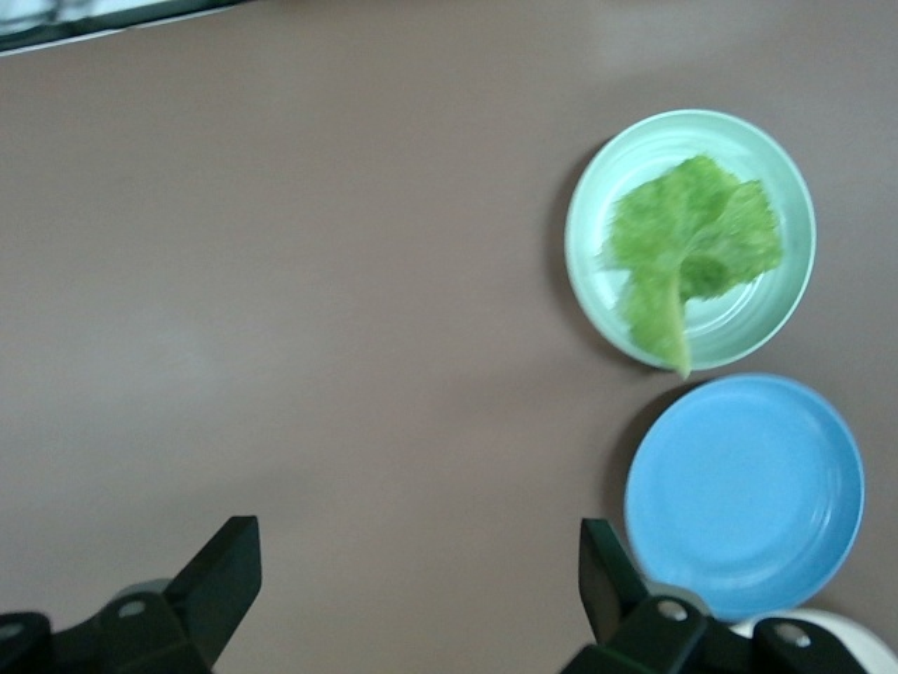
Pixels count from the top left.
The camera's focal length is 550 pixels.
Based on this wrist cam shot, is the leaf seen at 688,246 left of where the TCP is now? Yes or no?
no

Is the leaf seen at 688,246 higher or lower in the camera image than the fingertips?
higher

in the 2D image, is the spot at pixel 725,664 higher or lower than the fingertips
lower

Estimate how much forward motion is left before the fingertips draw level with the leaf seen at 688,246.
0.267 metres

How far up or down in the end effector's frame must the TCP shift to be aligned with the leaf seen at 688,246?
up: 0.114 metres

